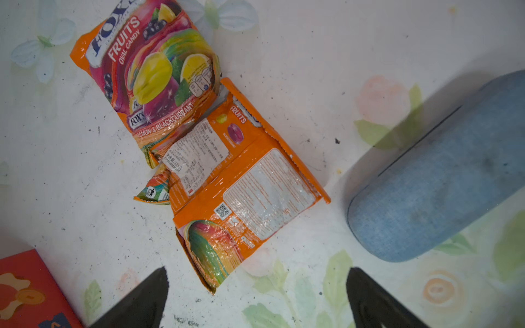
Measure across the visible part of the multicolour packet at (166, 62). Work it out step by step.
Actual size ≈ 12.0 cm
Edges: (110, 103), (202, 36)
Apparent size = √((202 − 110)² + (103 − 36)²) = 114 px
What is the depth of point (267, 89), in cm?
18.4
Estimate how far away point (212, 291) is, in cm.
17.7
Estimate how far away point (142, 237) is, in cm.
21.8
